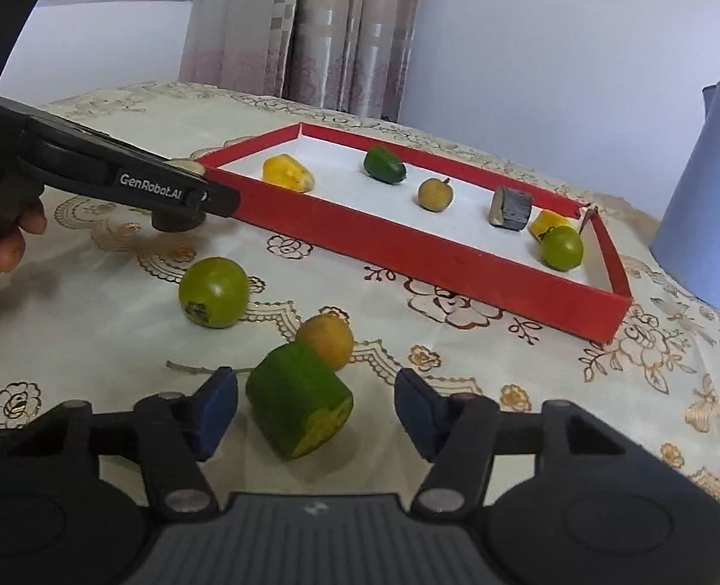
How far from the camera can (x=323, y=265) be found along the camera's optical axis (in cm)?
27.5

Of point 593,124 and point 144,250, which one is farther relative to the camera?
point 593,124

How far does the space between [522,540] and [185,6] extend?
3.981 feet

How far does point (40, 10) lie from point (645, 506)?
46.02 inches

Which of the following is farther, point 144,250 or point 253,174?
point 253,174

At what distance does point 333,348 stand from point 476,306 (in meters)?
0.114

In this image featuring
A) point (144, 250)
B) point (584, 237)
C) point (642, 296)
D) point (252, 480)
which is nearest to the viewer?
point (252, 480)

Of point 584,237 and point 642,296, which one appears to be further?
point 584,237

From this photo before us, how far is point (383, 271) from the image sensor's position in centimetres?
27.8

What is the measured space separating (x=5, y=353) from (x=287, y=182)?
247mm

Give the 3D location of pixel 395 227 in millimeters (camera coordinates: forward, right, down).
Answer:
(259, 22, -39)

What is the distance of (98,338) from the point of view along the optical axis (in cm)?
18.1

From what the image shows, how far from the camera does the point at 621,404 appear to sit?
0.699 feet

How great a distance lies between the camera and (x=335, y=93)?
3.310 feet

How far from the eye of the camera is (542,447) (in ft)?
0.246

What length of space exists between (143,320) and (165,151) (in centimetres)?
27.7

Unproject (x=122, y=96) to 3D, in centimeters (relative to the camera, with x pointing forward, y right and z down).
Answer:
(58.7, -38.8, -32.4)

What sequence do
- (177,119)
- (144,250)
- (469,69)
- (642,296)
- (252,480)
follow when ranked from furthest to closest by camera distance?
(469,69) > (177,119) > (642,296) > (144,250) > (252,480)

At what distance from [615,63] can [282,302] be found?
43.11 inches

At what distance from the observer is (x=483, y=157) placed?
582 millimetres

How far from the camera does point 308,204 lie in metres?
0.271

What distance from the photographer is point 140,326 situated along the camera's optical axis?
0.644 feet

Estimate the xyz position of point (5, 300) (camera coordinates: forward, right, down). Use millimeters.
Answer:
(180, -193, 8)
